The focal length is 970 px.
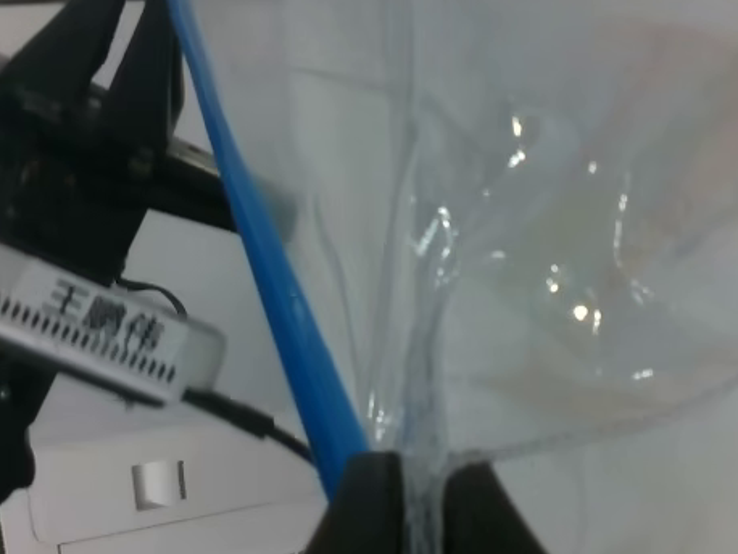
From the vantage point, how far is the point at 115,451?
1.50m

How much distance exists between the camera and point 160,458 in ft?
4.97

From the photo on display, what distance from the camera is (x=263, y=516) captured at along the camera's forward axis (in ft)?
5.13

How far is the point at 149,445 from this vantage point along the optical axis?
59.25 inches

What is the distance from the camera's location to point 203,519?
1557mm

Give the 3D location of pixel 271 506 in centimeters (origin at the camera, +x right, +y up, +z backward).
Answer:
(-15.6, -36.9, -156.3)

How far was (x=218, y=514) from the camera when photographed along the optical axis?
1559mm

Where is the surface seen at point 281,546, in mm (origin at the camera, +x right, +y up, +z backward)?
(-143, -438, -1584)

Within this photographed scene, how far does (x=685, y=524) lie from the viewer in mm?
316

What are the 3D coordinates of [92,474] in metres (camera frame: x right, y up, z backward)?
(-0.425, -0.304, -1.507)

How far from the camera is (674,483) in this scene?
314 mm

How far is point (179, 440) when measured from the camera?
1507mm
